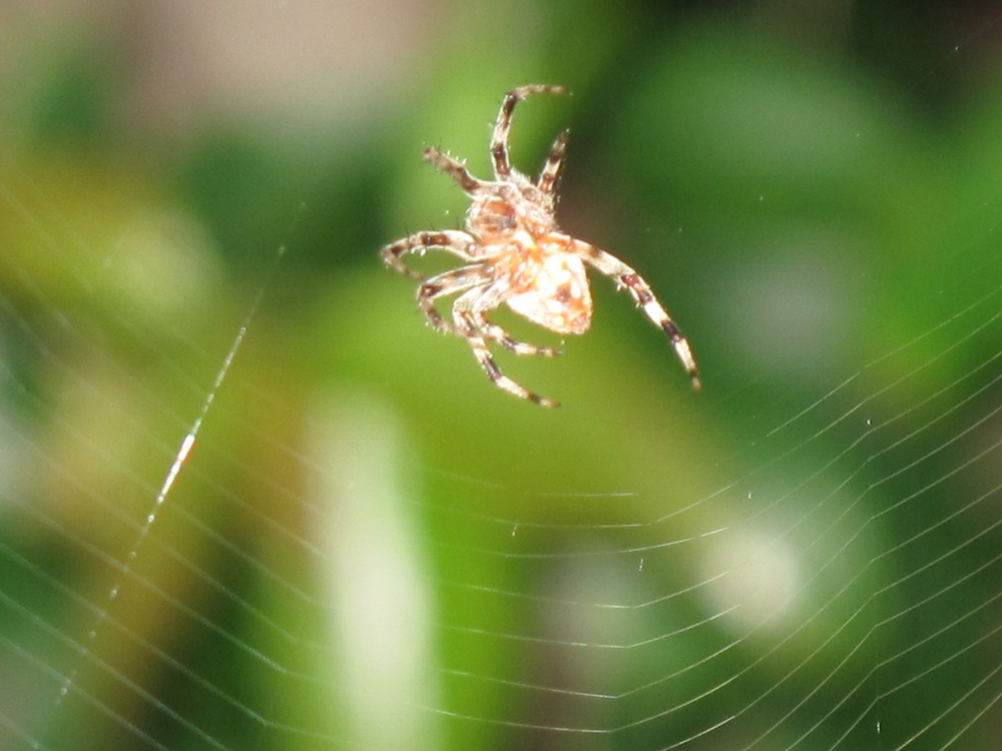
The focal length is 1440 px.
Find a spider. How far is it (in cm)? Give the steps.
Position in the image: (517, 259)
Edge pixels: (427, 148), (694, 386)
Size in pixels = √((694 - 427)² + (386 - 148)²) = 358 px
Physical size ≈ 2.4 cm
Depth = focal length · physical size / size in pixels = 1440 · 2.4 / 358 = 9.7 cm
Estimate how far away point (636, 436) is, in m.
0.083
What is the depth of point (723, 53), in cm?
8.9
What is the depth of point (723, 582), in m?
0.083
